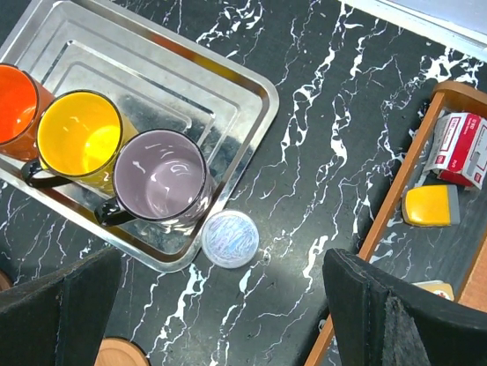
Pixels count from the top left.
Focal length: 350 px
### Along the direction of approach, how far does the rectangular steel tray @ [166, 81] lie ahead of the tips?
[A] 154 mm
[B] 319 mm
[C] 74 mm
B

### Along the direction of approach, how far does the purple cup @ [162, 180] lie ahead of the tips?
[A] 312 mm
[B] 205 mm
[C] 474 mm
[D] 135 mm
B

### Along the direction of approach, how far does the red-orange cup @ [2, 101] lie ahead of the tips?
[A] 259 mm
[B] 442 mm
A

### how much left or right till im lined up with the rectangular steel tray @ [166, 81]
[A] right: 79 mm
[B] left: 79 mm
B

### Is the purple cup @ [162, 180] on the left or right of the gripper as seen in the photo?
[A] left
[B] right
A

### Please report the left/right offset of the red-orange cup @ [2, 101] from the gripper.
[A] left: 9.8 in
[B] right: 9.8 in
A

